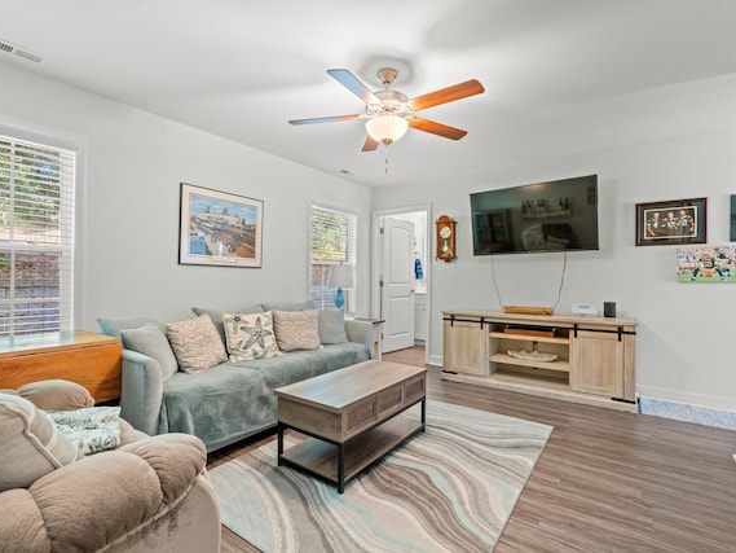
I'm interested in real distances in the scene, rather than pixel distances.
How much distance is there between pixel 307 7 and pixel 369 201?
12.3ft

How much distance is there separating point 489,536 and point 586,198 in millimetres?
3194

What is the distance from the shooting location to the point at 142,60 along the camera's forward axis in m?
2.35

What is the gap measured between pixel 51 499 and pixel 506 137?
3885 millimetres

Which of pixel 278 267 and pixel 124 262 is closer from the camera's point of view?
pixel 124 262

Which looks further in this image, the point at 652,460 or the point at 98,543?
the point at 652,460

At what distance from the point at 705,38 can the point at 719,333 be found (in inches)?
99.8

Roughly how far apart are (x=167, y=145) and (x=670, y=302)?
15.5 ft

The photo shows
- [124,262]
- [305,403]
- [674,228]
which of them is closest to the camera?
[305,403]

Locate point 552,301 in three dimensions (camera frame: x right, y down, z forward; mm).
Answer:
(2017, 268, 4216)

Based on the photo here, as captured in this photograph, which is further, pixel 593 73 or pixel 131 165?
pixel 131 165

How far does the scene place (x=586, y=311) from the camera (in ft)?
12.9

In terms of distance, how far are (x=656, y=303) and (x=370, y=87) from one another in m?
3.29

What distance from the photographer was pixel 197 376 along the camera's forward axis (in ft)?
8.41

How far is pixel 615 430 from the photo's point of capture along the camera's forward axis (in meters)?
2.93

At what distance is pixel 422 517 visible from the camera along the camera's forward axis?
1849 millimetres

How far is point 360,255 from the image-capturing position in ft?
17.7

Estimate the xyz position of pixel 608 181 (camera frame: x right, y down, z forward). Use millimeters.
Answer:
(2432, -955, 3913)

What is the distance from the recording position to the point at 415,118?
2.48 metres

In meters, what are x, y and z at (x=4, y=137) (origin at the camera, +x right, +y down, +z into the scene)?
(-2.30, -0.88, 2.42)

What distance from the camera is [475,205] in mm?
4417

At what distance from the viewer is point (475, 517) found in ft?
6.10

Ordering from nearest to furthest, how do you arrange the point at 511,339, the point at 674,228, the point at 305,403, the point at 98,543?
1. the point at 98,543
2. the point at 305,403
3. the point at 674,228
4. the point at 511,339
